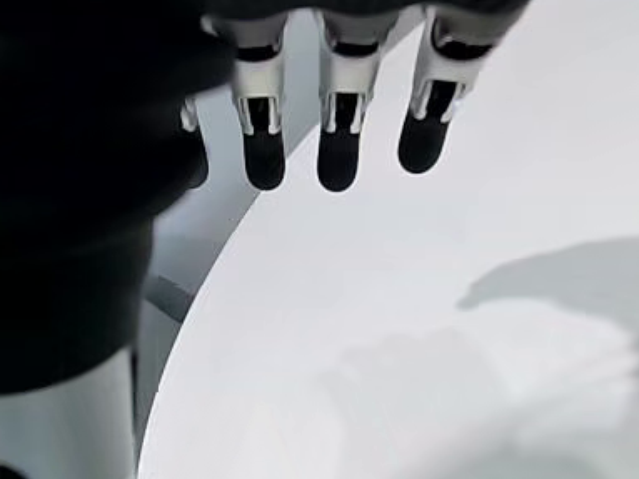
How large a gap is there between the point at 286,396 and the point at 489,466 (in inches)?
5.10

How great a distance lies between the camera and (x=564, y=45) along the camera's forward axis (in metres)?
0.333

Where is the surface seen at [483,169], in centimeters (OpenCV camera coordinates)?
(8.9, -3.8, 31.6)

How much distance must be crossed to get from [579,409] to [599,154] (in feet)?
0.404

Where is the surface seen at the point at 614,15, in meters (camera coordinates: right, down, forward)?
(0.155, -0.118, 0.320)

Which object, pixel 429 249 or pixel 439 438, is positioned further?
pixel 429 249

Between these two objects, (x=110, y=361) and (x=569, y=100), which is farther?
(x=569, y=100)

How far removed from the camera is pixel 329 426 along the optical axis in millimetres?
267

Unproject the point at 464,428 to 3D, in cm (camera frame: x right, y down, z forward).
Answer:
(5.9, 7.8, 22.4)

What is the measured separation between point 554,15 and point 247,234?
0.883ft

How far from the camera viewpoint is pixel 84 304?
0.190 ft

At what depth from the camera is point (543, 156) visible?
29.1 cm

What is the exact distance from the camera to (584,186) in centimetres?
26.0

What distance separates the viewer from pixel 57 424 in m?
0.063

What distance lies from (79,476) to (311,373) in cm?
24.3

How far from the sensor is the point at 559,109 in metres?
0.303

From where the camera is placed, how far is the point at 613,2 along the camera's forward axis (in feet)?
1.079

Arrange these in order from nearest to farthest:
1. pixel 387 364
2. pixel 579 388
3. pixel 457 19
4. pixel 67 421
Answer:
pixel 67 421 → pixel 457 19 → pixel 579 388 → pixel 387 364

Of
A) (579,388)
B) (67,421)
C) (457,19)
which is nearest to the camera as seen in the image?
(67,421)

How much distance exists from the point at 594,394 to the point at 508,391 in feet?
0.104

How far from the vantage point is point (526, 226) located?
0.887 ft

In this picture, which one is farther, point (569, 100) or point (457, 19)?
point (569, 100)

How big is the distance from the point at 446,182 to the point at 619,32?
4.30 inches
